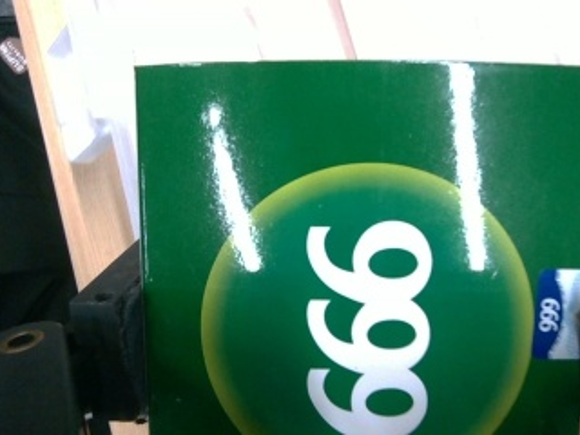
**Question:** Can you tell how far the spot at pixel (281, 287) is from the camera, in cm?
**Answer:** 6.8

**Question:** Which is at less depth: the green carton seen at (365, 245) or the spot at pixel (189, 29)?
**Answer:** green carton seen at (365, 245)

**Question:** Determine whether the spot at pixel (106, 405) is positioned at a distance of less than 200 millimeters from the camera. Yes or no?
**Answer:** Yes.

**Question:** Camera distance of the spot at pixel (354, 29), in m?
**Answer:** 0.322

